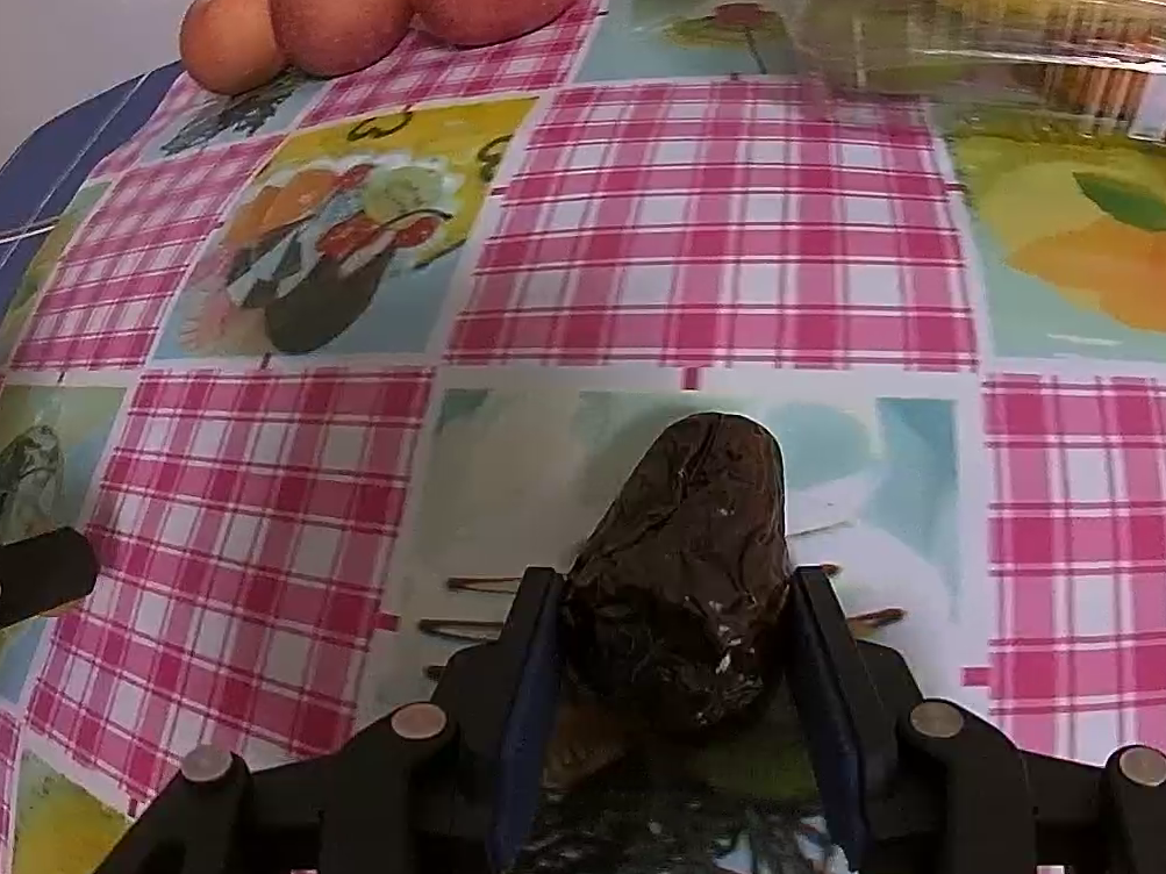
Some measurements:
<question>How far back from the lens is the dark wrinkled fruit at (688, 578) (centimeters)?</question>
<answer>10.3 cm.</answer>
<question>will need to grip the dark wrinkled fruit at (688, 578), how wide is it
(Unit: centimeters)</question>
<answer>3.4 cm.</answer>
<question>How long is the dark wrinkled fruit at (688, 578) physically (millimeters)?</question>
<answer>53 mm.</answer>
